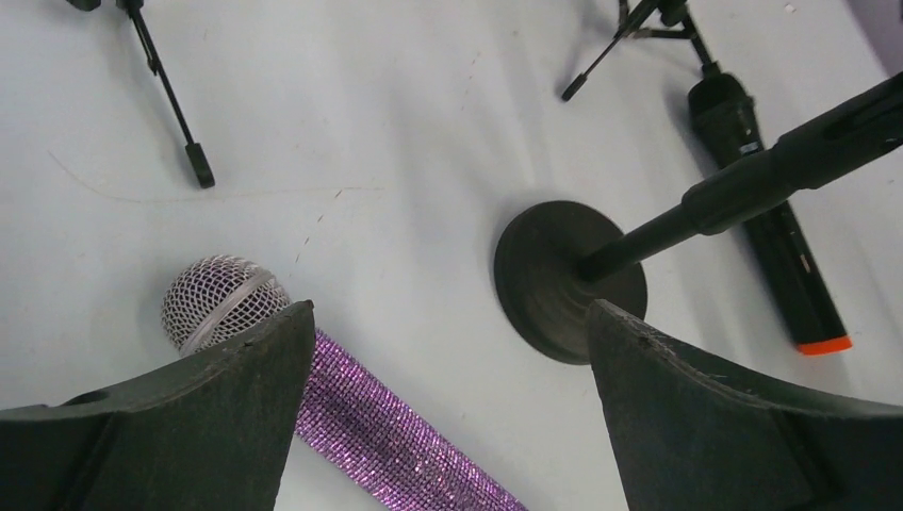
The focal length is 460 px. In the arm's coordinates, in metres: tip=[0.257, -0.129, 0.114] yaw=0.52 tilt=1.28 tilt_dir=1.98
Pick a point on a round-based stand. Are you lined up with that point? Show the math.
Round-based stand: pixel (556, 233)
Spot straight below the gripper: (382, 365)
Error right in the picture ≈ 0.106 m
Error up in the picture ≈ 0.086 m
Picture right, in the arm's axes = (cos(yaw), sin(yaw)) = (cos(0.52), sin(0.52)) = (0.868, 0.497)
Picture up, in the arm's axes = (-sin(yaw), cos(yaw)) = (-0.497, 0.868)
Move = error right × picture right + error up × picture up = 0.106 × (0.868, 0.497) + 0.086 × (-0.497, 0.868) = (0.049, 0.127) m
New position = tip + move = (0.257, -0.129) + (0.049, 0.127) = (0.306, -0.002) m
Length of the move = √(0.049² + 0.127²) = 0.136 m
Lined up (within 0.02 m)? 0.136 ≥ 0.02, so no
